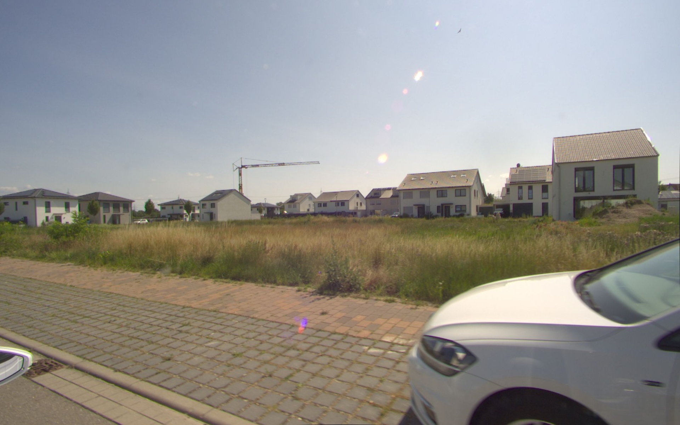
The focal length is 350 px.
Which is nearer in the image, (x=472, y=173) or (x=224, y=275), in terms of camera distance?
(x=224, y=275)

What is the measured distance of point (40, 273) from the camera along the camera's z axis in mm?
9163

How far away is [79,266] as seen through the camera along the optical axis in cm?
1005

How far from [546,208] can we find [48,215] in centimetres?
9649

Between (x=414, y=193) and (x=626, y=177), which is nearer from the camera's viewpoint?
(x=626, y=177)

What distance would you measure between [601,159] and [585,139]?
19.4ft

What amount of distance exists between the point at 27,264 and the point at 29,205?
8115 cm

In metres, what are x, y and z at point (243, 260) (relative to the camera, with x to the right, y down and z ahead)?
(-2.27, 0.94, 8.14)

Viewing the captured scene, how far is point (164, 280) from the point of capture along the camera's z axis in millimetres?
7709

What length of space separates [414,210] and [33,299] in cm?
6568

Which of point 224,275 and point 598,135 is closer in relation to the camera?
point 224,275

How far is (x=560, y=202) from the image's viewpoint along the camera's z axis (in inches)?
1404

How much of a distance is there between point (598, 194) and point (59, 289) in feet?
136

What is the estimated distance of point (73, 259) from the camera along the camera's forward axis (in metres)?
11.3

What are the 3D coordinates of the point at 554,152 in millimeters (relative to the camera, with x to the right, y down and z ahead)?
(24756, -7451, 40190)

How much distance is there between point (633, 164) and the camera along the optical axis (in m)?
32.8

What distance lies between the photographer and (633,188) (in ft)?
108

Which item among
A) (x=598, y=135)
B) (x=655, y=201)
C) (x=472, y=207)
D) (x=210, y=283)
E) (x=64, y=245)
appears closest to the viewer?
(x=210, y=283)

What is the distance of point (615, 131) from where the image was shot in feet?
125

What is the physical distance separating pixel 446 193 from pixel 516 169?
13221 millimetres

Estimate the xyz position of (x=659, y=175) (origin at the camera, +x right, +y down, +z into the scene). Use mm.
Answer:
(29259, -3804, 31840)

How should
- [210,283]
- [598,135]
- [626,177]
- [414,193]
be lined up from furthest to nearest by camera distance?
[414,193], [598,135], [626,177], [210,283]

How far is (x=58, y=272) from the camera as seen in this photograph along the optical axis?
9.11 metres
